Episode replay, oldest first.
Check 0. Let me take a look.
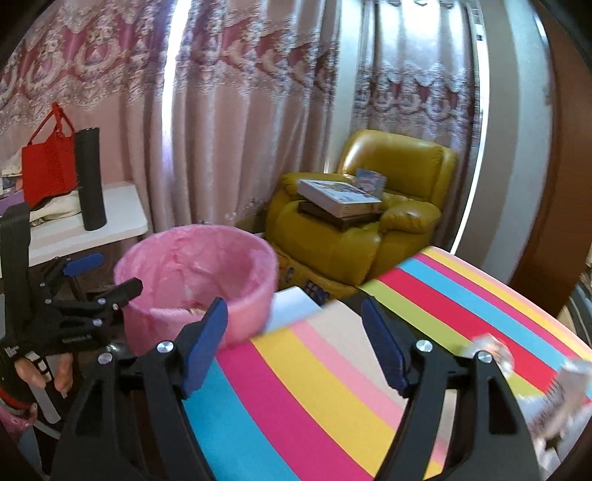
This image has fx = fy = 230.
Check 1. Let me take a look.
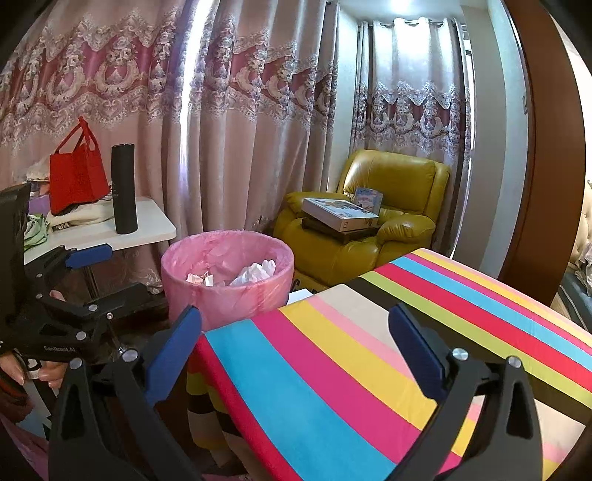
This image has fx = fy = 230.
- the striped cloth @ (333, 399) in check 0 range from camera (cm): 17
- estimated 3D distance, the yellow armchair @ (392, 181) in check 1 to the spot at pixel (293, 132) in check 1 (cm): 76
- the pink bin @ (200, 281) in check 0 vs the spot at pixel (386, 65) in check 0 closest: pink bin @ (200, 281) in check 0
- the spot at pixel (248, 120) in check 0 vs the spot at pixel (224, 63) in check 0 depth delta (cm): 26
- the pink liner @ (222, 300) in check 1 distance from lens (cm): 28
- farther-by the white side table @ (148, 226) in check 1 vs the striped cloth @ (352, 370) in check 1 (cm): 32
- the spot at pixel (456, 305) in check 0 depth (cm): 29
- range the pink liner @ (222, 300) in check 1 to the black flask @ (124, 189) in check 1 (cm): 40
